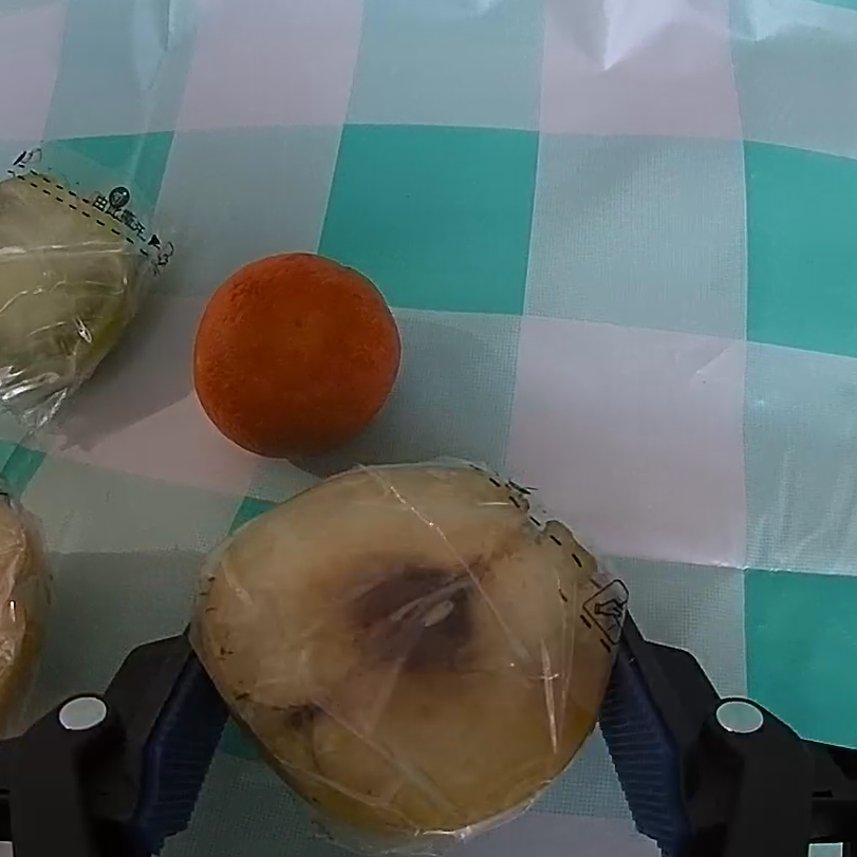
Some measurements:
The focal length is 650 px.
How far does the orange at (294, 357) lie from the point of view of this shot? Reply in plain English. Answer: 0.126m.
How wide is the orange at (294, 357) from the gripper's point of view? Reply in plain English. Answer: I'd estimate 0.043m.
